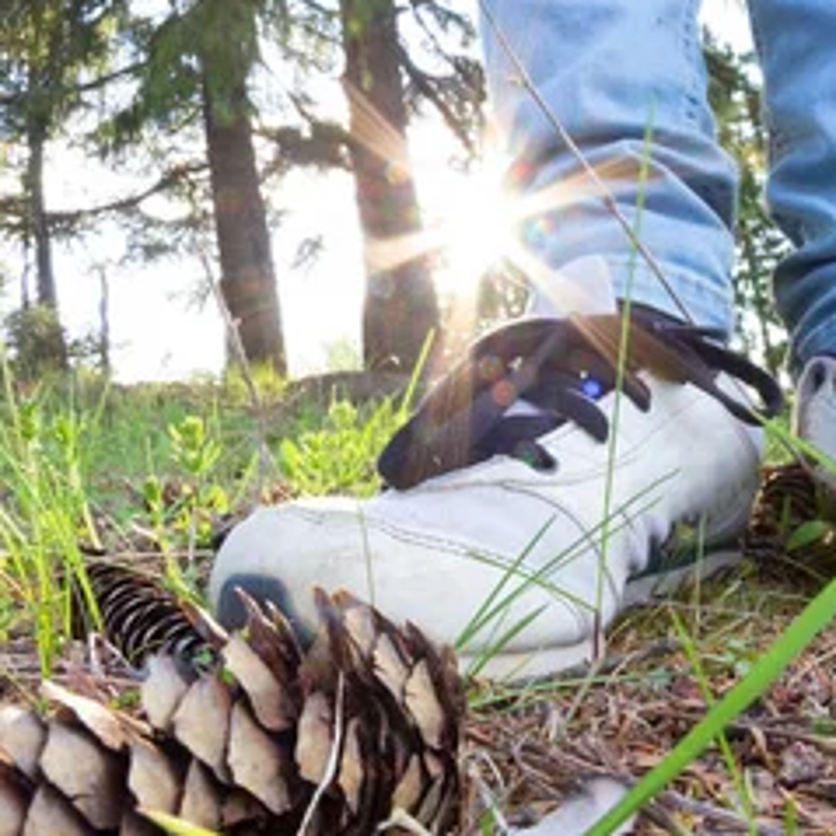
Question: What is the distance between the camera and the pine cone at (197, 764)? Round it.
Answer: 12 in.

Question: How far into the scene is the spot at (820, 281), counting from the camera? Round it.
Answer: 23 in.

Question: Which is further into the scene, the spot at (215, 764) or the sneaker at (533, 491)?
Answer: The sneaker at (533, 491).

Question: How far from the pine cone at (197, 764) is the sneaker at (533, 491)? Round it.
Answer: 7 in.

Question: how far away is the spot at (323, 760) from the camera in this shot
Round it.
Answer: 12 in.

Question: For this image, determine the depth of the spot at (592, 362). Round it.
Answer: 20 in.

